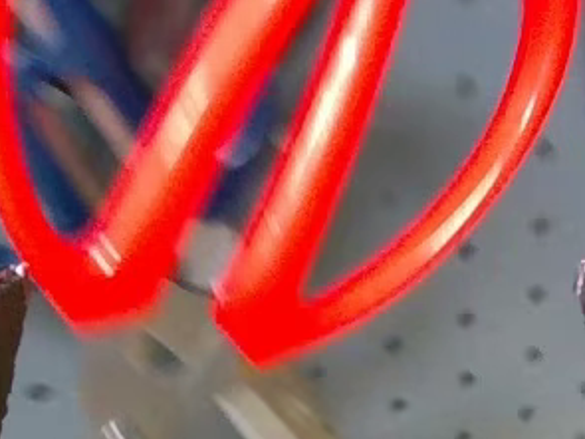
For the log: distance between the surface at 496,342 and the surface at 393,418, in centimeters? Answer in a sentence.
The direct distance between the surface at 496,342 and the surface at 393,418 works out to 3.9cm.
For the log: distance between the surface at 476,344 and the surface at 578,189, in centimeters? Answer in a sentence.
The direct distance between the surface at 476,344 and the surface at 578,189 works out to 5.5cm.
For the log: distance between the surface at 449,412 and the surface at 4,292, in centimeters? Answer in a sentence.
The direct distance between the surface at 449,412 and the surface at 4,292 works out to 19.1cm.
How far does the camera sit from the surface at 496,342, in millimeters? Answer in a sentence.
The z-distance from the camera to the surface at 496,342 is 245mm.
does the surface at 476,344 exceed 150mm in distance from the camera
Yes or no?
yes
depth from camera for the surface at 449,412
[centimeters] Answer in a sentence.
From the viewpoint of this photo, the surface at 449,412 is 25.3cm away.
